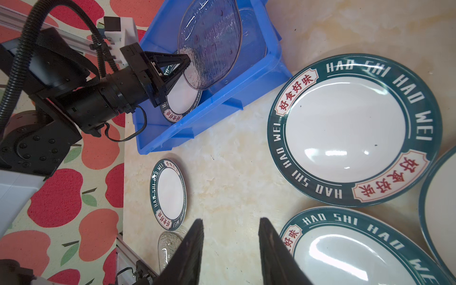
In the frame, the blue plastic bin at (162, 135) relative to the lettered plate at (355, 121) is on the left.
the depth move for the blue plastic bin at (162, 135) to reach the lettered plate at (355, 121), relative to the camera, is closer
